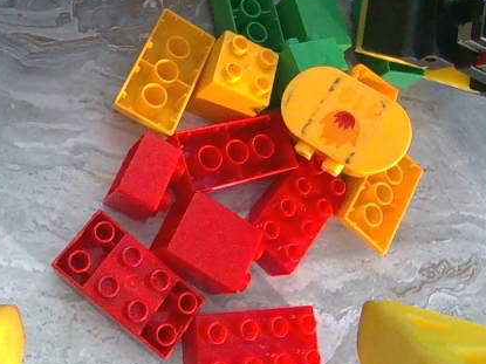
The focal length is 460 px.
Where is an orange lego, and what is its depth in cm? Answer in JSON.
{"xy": [159, 84], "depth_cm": 22.9}
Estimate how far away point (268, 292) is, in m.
0.241
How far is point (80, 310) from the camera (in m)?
0.206
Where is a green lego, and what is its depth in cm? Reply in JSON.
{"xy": [310, 15], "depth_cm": 26.6}
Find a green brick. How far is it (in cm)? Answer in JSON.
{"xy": [298, 56], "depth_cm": 23.1}
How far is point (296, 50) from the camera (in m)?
0.232
